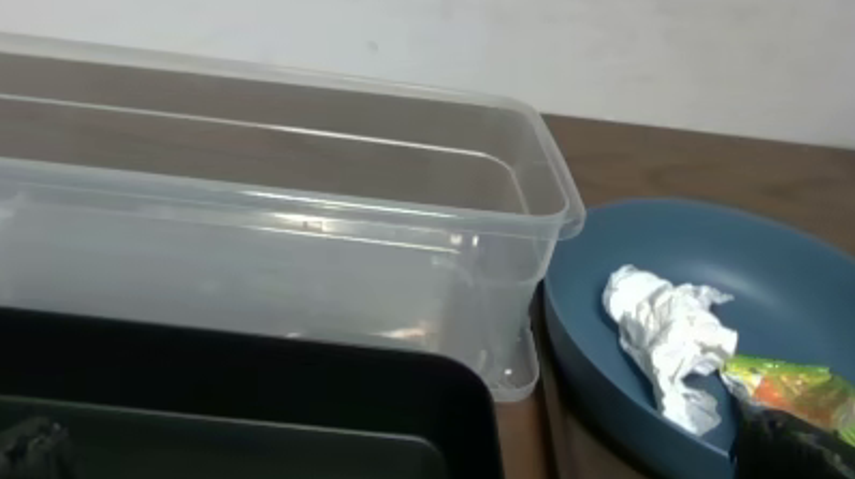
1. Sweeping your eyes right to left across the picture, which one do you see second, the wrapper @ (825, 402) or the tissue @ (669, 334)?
The tissue.
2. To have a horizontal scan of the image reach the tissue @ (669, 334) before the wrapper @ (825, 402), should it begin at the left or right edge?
Left.
